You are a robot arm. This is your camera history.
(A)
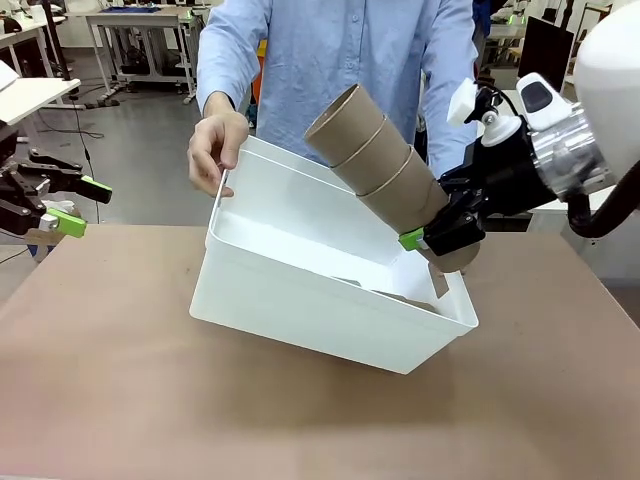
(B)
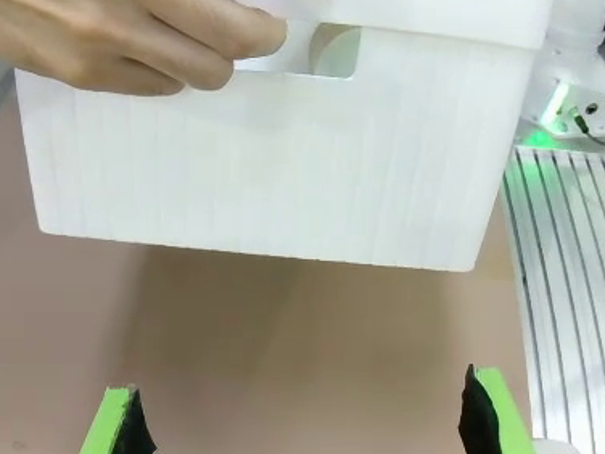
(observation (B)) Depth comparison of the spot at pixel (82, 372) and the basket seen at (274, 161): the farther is the spot at pixel (82, 372).
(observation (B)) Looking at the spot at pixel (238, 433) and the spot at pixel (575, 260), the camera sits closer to the spot at pixel (238, 433).
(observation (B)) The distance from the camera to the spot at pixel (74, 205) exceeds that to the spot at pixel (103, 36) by 0.119 m.
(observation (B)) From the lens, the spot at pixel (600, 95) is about 0.830 m away.
